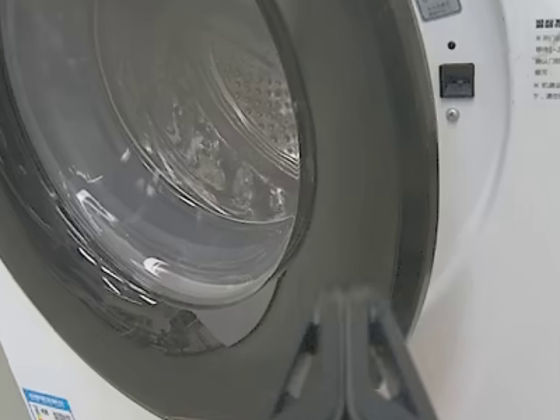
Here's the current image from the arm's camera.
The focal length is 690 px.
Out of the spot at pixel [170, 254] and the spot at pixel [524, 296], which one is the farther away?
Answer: spot at pixel [170, 254]
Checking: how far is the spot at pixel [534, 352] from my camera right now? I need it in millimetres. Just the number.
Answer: 468
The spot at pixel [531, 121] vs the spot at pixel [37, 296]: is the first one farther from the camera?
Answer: no
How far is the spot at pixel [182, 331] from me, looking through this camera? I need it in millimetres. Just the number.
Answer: 568
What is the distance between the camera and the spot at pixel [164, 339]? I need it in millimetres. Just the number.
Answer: 576
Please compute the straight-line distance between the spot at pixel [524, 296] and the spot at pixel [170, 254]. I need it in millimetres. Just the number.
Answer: 298
